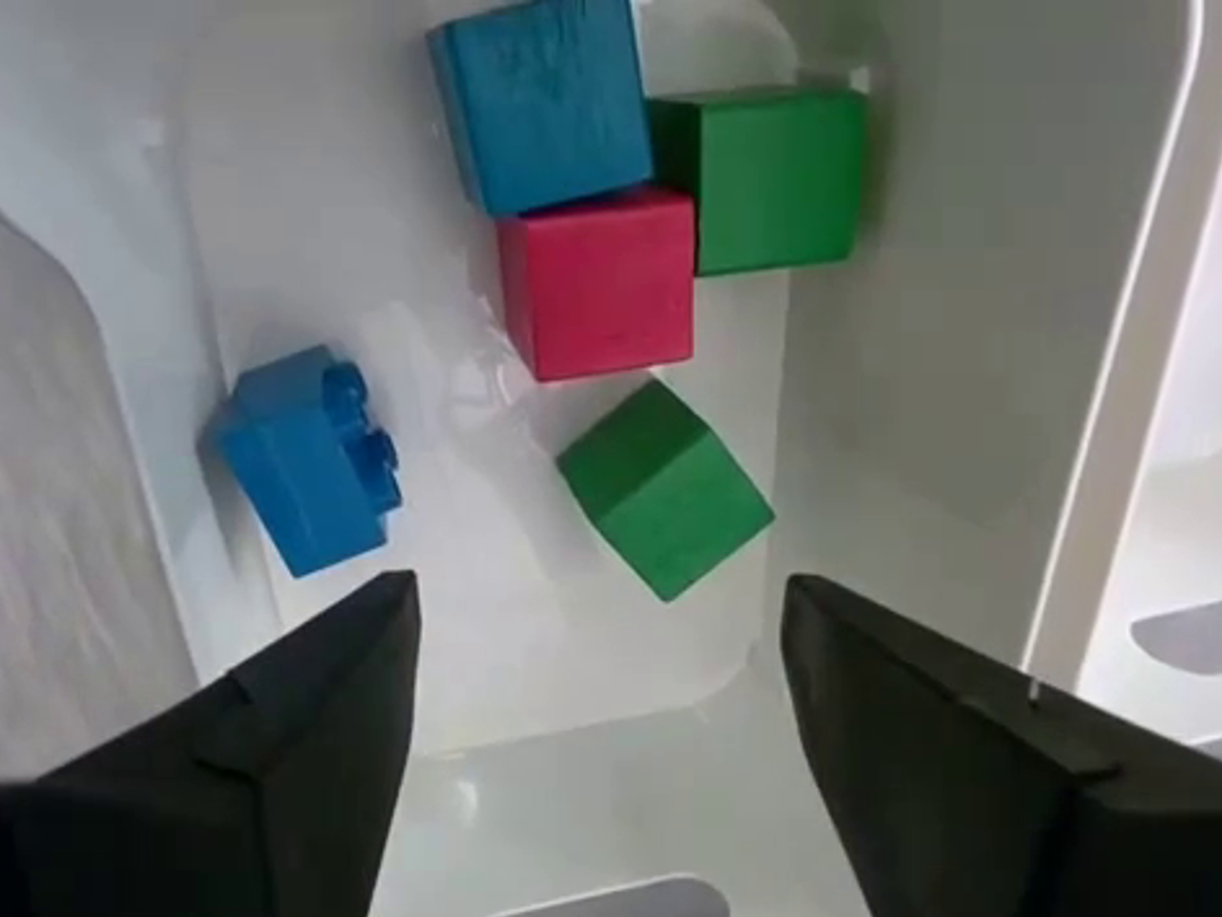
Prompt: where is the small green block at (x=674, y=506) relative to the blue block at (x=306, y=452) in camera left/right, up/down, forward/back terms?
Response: right by 7.0 cm, down by 1.1 cm, forward by 2.4 cm

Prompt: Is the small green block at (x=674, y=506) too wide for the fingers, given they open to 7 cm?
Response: no

